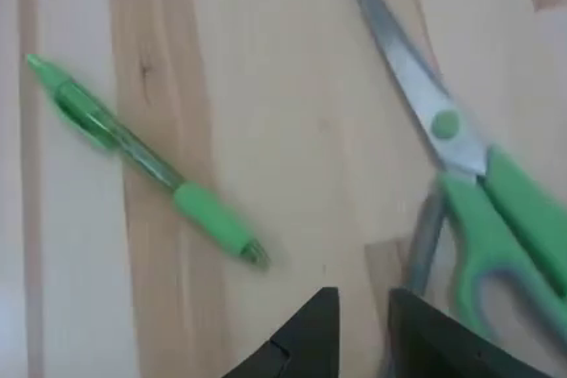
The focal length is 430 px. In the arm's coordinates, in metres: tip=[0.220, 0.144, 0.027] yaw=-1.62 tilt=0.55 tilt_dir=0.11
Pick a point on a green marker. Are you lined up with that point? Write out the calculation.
Green marker: pixel (83, 111)
Going straight down, the gripper lands at: (366, 307)
Error right in the image ≈ -0.113 m
Error up in the image ≈ 0.078 m
Image right, in the arm's axes = (cos(yaw), sin(yaw)) = (cos(-1.62), sin(-1.62)) = (-0.049, -0.999)
Image up, in the arm's axes = (-sin(yaw), cos(yaw)) = (0.999, -0.049)
Move = error right × image right + error up × image up = -0.113 × (-0.049, -0.999) + 0.078 × (0.999, -0.049) = (0.083, 0.109) m
New position = tip + move = (0.220, 0.144) + (0.083, 0.109) = (0.303, 0.253) m
Distance to move = √(0.083² + 0.109²) = 0.137 m
Lined up (within 0.02 m)? 0.137 ≥ 0.02, so no
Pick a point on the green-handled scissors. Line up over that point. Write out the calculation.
Green-handled scissors: pixel (528, 239)
Going straight down, the gripper lands at: (366, 307)
Error right in the image ≈ 0.057 m
Error up in the image ≈ 0.024 m
Image right, in the arm's axes = (cos(yaw), sin(yaw)) = (cos(-1.62), sin(-1.62)) = (-0.049, -0.999)
Image up, in the arm's axes = (-sin(yaw), cos(yaw)) = (0.999, -0.049)
Move = error right × image right + error up × image up = 0.057 × (-0.049, -0.999) + 0.024 × (0.999, -0.049) = (0.021, -0.058) m
New position = tip + move = (0.220, 0.144) + (0.021, -0.058) = (0.241, 0.086) m
Distance to move = √(0.021² + (-0.058)²) = 0.062 m
Lined up before moving (within 0.02 m)? 0.062 ≥ 0.02, so no
